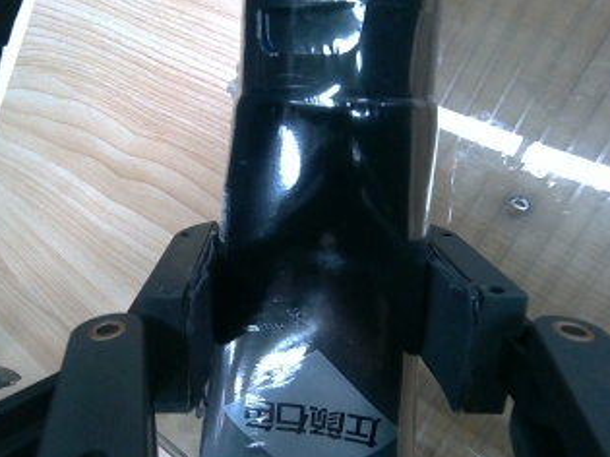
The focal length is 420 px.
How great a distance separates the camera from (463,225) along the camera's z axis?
18.0 cm

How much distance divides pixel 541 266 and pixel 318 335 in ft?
0.419

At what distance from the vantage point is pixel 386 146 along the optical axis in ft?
0.255

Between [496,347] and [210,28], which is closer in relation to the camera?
[496,347]

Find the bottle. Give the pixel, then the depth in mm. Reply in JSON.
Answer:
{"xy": [322, 192], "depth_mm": 79}

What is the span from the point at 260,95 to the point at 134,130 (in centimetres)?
18.9

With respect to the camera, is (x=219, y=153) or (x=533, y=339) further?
(x=219, y=153)

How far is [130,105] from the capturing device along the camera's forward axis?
9.54 inches

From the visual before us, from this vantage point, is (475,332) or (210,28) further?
(210,28)

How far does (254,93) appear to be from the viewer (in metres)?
0.081

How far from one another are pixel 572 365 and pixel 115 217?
0.243 m

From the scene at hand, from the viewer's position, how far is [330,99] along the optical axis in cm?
7.8

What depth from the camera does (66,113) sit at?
261mm

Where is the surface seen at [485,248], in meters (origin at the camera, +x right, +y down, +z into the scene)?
(0.073, 0.008, 0.177)

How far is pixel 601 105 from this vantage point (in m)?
0.162

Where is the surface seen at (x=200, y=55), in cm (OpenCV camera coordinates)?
(-5.7, -9.4, 22.5)

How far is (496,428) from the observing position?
17.8 cm
